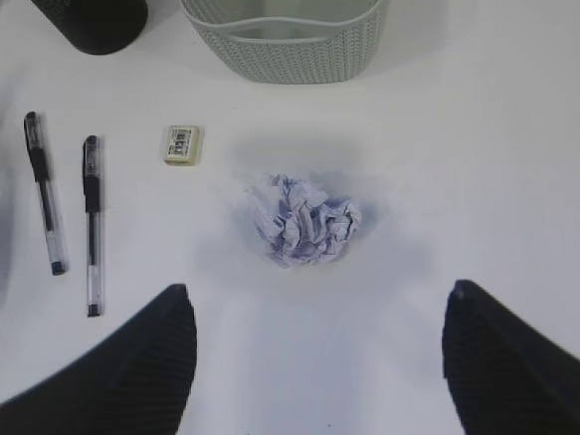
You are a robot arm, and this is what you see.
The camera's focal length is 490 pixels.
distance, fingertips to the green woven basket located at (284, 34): 25.0 centimeters
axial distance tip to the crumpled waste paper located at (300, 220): 19.0 centimeters
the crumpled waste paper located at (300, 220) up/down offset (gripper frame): down: 7.8 centimeters
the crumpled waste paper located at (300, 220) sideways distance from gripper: left: 0.6 centimeters
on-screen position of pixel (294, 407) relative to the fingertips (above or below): below
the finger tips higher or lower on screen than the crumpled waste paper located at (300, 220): lower
